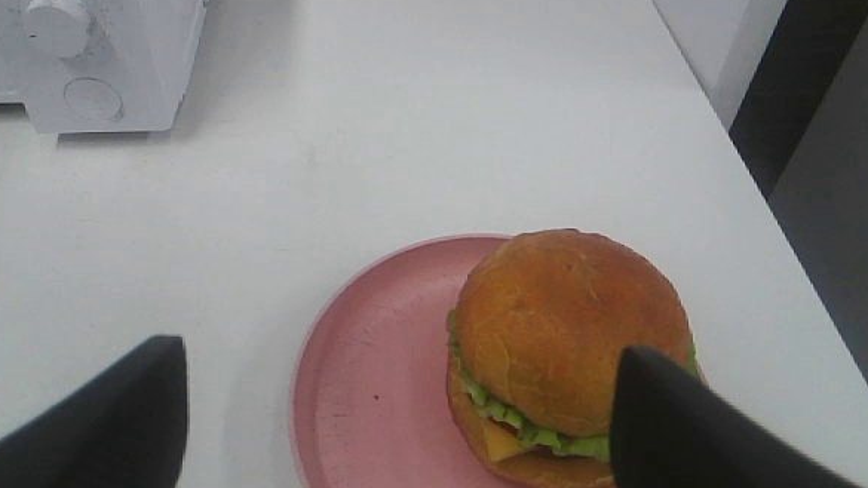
Estimate how far the burger sits to the left or right of the gripper tips. Give it in cm. Use signs: + is right. -> +6.8
With respect to the gripper, is the microwave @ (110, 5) located on the left or on the right? -> left
would 10 cm of forward travel leave the gripper short of the burger -> Yes
Along the hand's own axes, what displacement gets it to the pink plate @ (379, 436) (cm)? Use signs: + is right and down and forward. -> [-1.1, +16.9, +20.1]
how much further forward from the fingertips to the microwave
Give it in cm. -> 35.5
